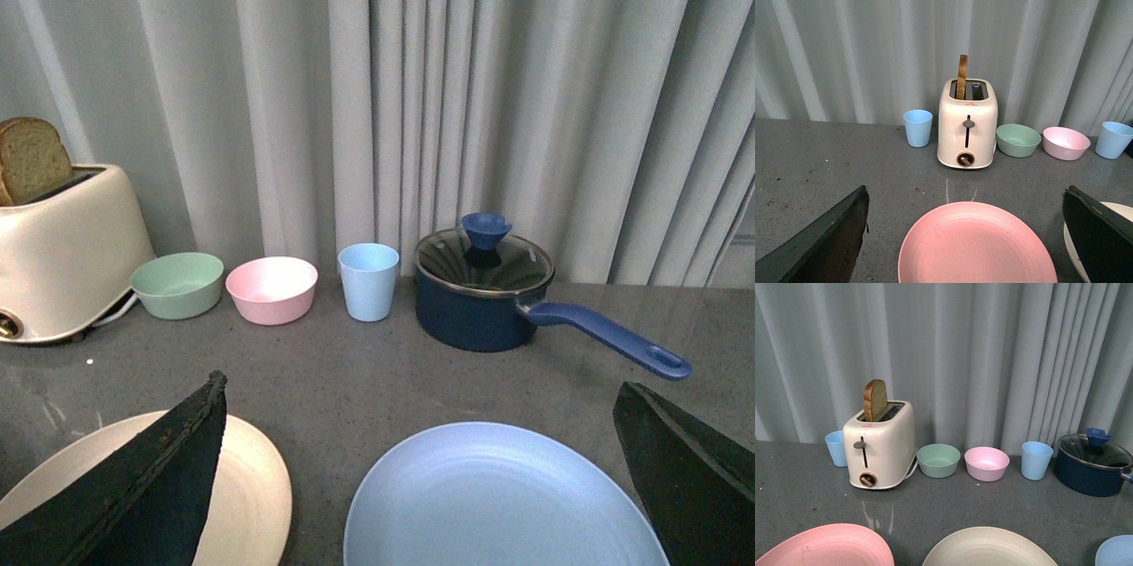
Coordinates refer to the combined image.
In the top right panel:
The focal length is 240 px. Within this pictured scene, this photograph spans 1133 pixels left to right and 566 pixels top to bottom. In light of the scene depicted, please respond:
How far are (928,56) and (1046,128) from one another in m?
0.411

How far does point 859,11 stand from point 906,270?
60.4 cm

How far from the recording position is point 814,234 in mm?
69

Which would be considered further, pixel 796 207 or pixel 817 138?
pixel 817 138

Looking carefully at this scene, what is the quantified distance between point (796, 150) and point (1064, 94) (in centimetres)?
74.2

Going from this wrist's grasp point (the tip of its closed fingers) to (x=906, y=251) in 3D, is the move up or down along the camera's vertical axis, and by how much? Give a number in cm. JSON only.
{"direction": "down", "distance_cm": 14.2}

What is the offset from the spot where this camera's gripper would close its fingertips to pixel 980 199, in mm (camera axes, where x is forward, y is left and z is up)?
(387, -67, -92)

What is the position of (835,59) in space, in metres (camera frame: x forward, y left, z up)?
(0.678, 0.314, 0.247)

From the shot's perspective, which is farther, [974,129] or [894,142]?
[894,142]

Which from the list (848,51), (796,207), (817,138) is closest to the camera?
(796,207)

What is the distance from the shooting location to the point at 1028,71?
2.120 feet

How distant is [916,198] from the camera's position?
0.485 m

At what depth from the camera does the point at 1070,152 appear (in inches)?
23.63

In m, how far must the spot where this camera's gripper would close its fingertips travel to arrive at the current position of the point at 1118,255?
0.055

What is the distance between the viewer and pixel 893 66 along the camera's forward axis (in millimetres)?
673

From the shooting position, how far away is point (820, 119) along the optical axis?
0.772 m

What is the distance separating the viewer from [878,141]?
26.56 inches

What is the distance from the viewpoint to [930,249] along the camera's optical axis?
385 mm

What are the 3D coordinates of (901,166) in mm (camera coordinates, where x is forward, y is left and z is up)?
(576, 103, -51)

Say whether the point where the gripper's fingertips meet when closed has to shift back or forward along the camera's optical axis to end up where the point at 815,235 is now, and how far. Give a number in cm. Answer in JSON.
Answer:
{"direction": "back", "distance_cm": 3.3}

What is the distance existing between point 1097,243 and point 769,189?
59.6cm

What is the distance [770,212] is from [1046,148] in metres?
0.652

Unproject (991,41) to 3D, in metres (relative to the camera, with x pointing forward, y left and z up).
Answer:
(0.632, -0.128, 0.279)

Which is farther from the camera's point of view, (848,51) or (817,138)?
(817,138)

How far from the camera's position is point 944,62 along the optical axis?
66.2 centimetres

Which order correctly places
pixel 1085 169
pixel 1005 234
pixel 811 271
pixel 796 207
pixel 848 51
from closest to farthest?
pixel 811 271 → pixel 1005 234 → pixel 796 207 → pixel 1085 169 → pixel 848 51

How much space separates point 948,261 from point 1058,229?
21.6 cm
